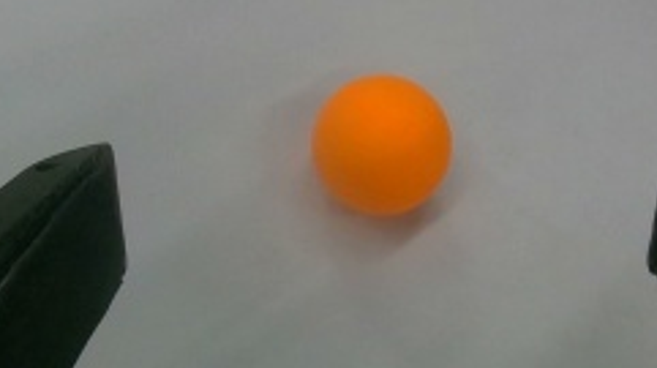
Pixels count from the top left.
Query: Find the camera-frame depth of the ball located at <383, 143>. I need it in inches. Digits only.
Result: 6
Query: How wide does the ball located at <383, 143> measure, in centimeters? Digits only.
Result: 4
